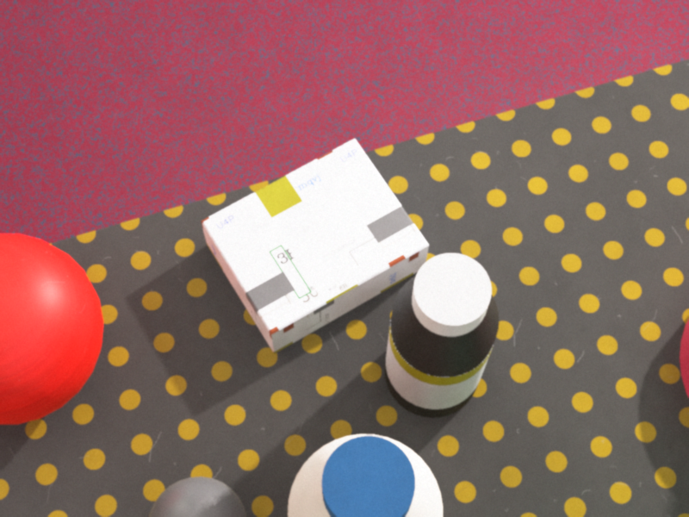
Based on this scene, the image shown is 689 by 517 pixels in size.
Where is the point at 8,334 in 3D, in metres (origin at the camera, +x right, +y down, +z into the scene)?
(-0.138, 0.031, 0.475)

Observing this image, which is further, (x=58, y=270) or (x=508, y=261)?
(x=508, y=261)

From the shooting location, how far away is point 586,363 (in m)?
0.55

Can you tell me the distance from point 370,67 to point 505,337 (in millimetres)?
909

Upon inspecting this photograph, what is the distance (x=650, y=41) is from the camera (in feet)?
4.72

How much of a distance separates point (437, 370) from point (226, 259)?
12.2cm

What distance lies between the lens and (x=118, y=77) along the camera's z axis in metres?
1.41

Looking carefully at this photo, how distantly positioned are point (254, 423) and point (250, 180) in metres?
0.84

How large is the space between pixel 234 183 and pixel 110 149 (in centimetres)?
15.5

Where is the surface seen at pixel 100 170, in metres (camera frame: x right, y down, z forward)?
(-0.287, -0.104, 1.364)

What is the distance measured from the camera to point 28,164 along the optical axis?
4.483 ft

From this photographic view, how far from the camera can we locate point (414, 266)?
55.7 centimetres

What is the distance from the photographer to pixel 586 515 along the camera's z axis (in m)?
0.52

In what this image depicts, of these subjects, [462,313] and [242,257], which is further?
[242,257]

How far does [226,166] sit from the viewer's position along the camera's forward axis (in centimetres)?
136.7

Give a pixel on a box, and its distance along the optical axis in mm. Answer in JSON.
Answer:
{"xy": [314, 245], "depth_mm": 541}

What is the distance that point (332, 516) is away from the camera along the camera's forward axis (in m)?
0.38

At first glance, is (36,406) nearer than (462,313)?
No
